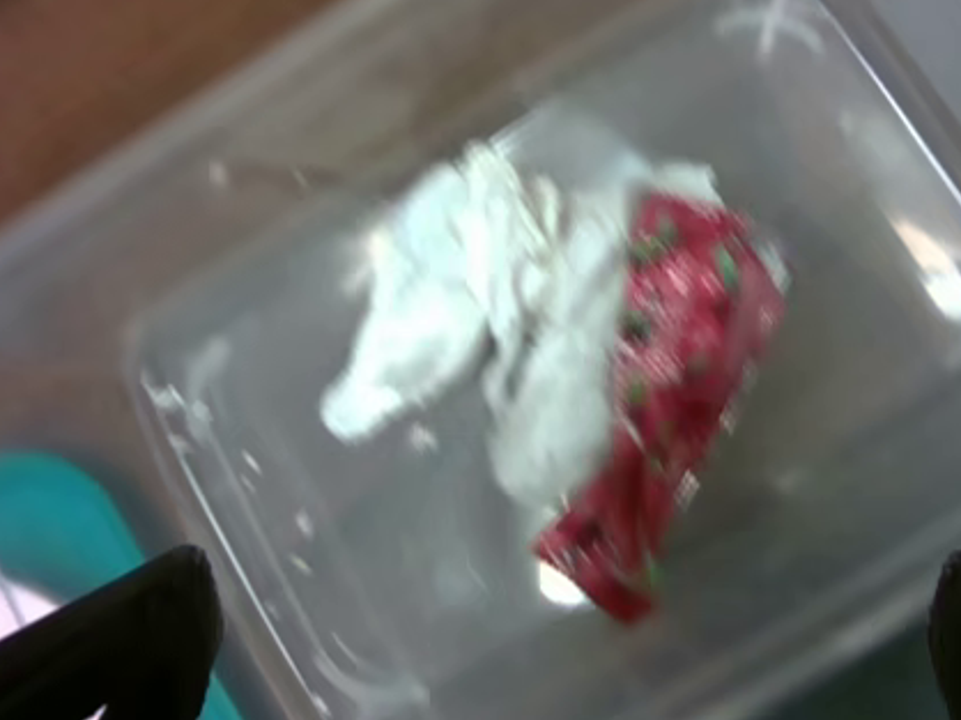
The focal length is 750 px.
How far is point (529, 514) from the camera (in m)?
0.259
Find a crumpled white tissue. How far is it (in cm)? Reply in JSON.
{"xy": [454, 284], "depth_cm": 24.0}
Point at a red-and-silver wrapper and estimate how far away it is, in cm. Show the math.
Pixel: (672, 387)
Edges: (604, 611), (723, 210)
Size in the image = √((723 - 604)² + (611 - 210)²) = 418 px
True size ≈ 13.3 cm
Distance = focal length × true size / size in the image = 750 × 13.3 / 418 = 23.9 cm
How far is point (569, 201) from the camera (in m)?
0.228
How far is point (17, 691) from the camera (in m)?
0.062
